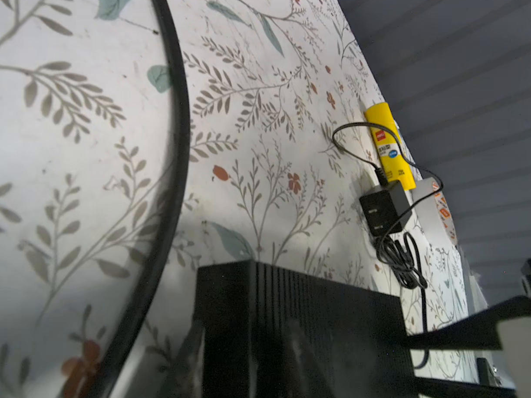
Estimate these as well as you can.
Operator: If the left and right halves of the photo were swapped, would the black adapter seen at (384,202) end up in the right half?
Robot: no
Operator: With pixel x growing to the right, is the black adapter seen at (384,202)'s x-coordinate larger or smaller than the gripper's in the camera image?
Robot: larger
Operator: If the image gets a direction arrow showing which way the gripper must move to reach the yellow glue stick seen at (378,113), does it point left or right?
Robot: right
